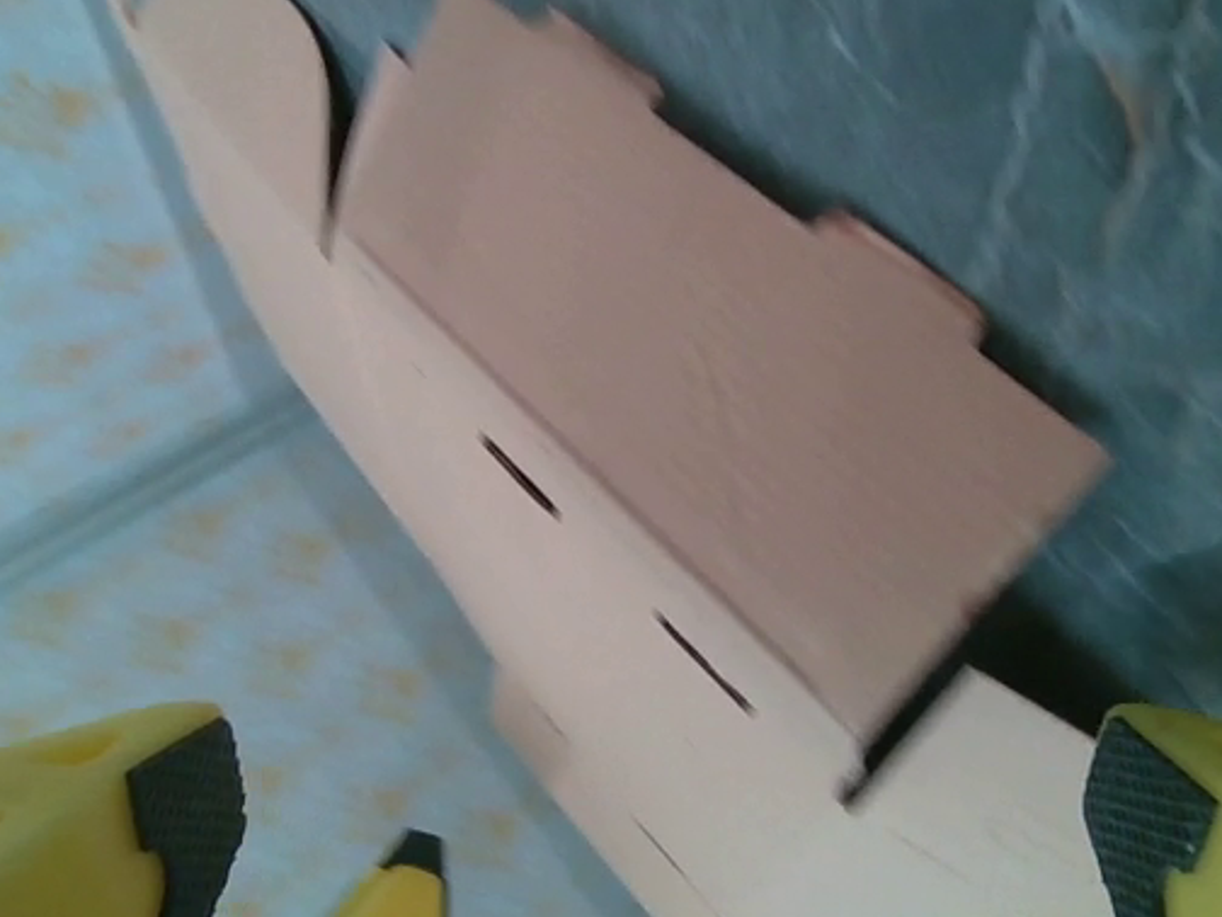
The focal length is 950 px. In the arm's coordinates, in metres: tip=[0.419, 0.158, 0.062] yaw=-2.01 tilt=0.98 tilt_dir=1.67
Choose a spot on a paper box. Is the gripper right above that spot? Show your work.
Paper box: at (701, 445)
Where the gripper would land: (799, 637)
Error right in the image ≈ -0.022 m
Error up in the image ≈ 0.009 m
Image right, in the arm's axes = (cos(yaw), sin(yaw)) = (cos(-2.01), sin(-2.01)) = (-0.425, -0.905)
Image up, in the arm's axes = (-sin(yaw), cos(yaw)) = (0.905, -0.425)
Move = error right * image right + error up * image up = -0.022 * (-0.425, -0.905) + 0.009 * (0.905, -0.425) = (0.017, 0.016) m
Target = tip + move = (0.419, 0.158) + (0.017, 0.016) = (0.436, 0.174) m
Length of the move = sqrt(0.017^2 + 0.016^2) = 0.023 m
Lined up (within 0.02 m)? 0.023 >= 0.02, so no
